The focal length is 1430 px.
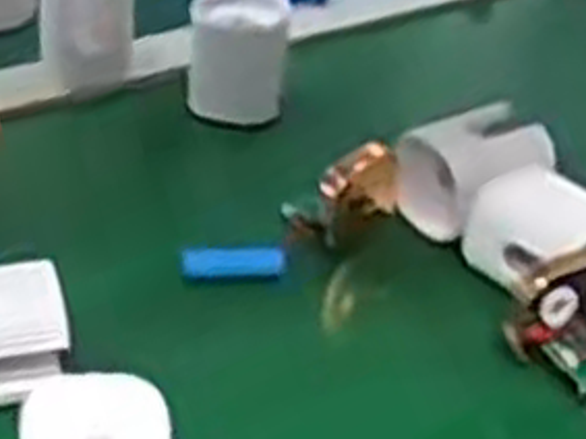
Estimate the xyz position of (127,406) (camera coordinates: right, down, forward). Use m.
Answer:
(-0.063, 0.071, 0.539)

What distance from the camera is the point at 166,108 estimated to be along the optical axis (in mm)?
868

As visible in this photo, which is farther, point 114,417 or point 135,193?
point 135,193

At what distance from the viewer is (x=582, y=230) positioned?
70.6 cm

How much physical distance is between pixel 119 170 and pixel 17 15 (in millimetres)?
125

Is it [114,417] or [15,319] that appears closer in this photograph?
[114,417]

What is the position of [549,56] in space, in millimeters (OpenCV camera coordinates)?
(190, -121, 1087)

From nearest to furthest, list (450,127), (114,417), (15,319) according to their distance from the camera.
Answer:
1. (114,417)
2. (15,319)
3. (450,127)

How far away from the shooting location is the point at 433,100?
1.120 m

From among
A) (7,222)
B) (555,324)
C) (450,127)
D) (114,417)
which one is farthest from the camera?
(7,222)

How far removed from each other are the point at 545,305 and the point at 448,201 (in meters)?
0.091

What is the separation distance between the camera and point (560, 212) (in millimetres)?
714

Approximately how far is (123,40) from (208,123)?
0.235ft

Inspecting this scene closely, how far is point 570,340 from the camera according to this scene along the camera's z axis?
0.691 m

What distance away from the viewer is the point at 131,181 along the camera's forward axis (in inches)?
34.12

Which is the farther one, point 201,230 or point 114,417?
point 201,230

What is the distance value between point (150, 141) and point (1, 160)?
0.299 ft

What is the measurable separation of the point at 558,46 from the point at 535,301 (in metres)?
0.457

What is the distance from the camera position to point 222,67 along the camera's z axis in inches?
33.46

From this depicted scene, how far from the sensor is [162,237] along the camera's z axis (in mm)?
899

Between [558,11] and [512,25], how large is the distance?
36 mm

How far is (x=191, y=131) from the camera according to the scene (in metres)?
0.879

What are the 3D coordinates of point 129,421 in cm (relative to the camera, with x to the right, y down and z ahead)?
(-6.1, 7.6, 53.5)
